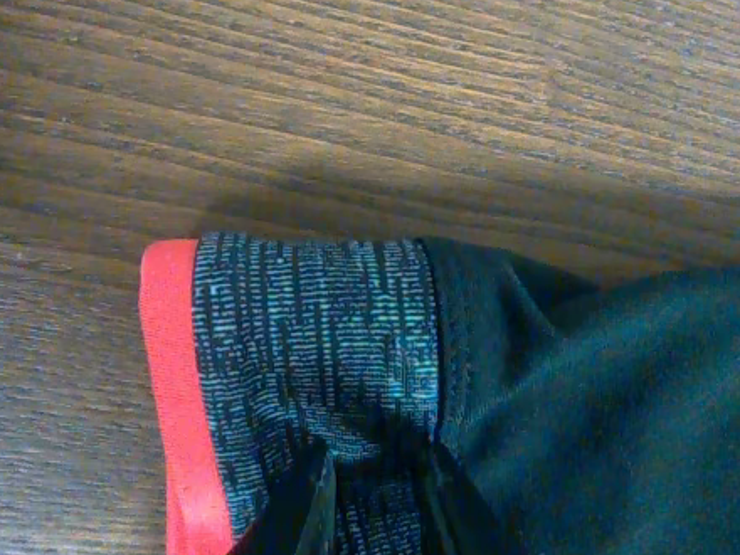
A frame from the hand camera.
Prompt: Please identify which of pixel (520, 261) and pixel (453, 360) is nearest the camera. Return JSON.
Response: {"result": "pixel (453, 360)"}

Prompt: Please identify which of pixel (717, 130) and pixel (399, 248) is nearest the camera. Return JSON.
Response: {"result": "pixel (399, 248)"}

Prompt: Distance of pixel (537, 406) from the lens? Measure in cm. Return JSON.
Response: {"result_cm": 10.9}

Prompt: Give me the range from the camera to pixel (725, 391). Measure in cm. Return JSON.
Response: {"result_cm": 12.1}

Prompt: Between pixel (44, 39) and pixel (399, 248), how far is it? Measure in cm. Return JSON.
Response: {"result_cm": 7.8}

